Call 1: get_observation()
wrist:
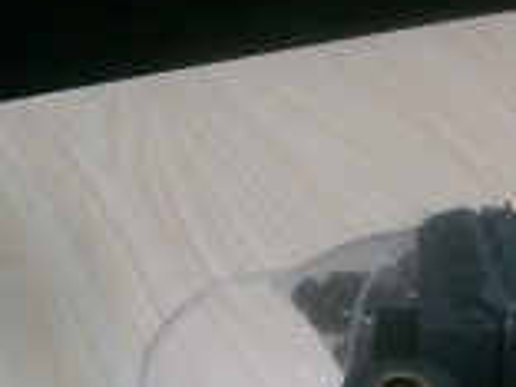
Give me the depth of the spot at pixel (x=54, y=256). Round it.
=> Approx. 36 centimetres.
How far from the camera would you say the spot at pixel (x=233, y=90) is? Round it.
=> Approx. 46 centimetres.
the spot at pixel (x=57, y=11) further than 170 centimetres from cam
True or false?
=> False.
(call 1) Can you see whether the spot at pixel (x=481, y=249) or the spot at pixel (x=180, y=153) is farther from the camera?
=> The spot at pixel (x=180, y=153).
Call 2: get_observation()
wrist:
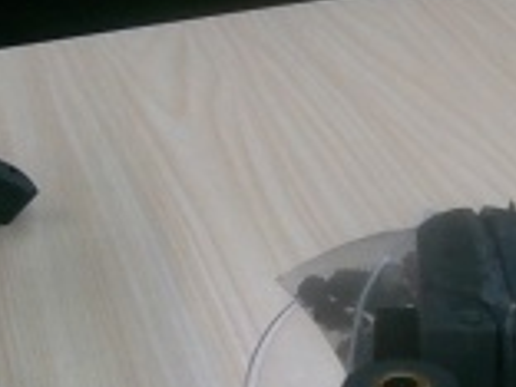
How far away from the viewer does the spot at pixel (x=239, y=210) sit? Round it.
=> Approx. 31 centimetres.
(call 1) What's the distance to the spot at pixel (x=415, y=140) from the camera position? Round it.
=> Approx. 42 centimetres.
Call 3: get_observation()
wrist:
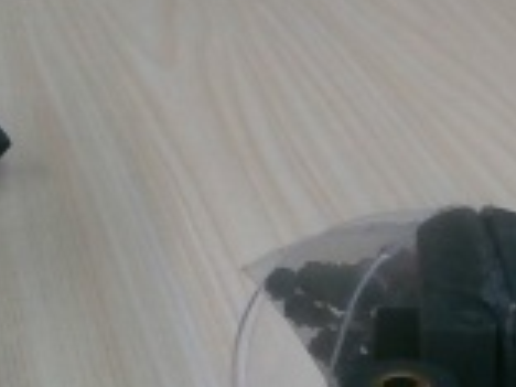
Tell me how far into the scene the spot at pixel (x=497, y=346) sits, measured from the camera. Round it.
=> Approx. 8 centimetres.
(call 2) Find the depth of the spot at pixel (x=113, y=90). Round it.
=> Approx. 38 centimetres.
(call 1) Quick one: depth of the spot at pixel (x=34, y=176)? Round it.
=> Approx. 40 centimetres.
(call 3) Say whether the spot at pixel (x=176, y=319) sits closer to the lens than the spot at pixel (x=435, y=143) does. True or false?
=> True.
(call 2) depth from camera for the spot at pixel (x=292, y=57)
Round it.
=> Approx. 39 centimetres.
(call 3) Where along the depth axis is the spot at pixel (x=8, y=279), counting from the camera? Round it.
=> Approx. 26 centimetres.
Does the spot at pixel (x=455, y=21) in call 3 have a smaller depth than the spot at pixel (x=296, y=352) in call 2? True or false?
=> False.
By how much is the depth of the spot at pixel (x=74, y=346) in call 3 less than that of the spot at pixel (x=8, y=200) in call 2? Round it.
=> 7 centimetres.
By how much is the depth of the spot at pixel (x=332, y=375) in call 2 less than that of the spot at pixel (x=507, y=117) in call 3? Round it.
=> 6 centimetres.
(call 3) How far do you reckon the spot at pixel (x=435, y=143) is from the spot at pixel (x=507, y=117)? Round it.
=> Approx. 4 centimetres.
